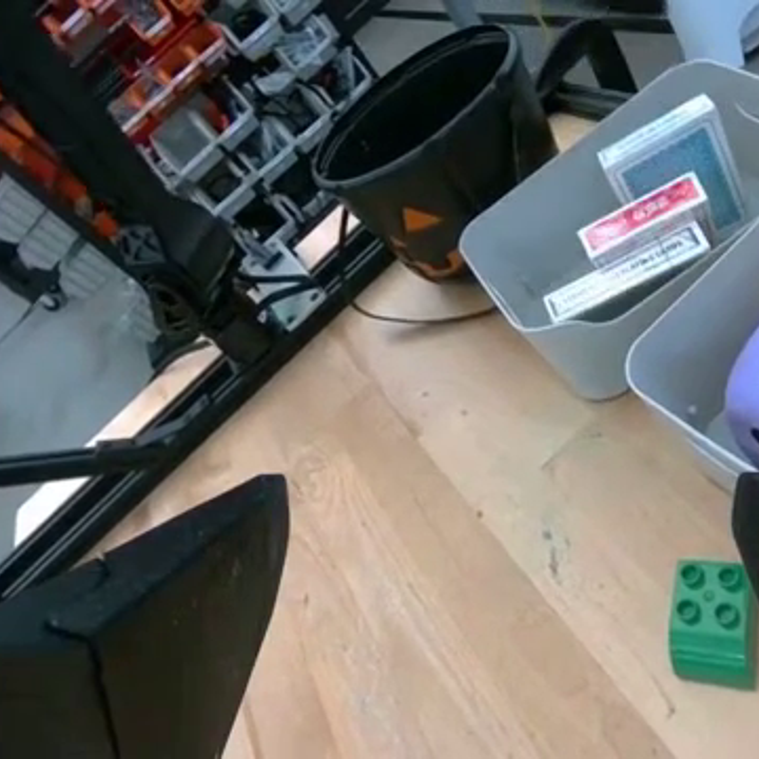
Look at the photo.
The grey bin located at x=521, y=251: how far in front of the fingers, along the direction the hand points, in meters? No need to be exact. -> approximately 0.37 m
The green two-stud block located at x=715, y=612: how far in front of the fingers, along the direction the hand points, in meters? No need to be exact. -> approximately 0.14 m
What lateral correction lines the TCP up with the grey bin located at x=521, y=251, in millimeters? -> right by 41 mm
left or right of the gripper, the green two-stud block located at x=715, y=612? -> right
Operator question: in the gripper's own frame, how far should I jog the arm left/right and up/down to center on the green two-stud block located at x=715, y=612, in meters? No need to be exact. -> right by 0.10 m, then down by 0.13 m
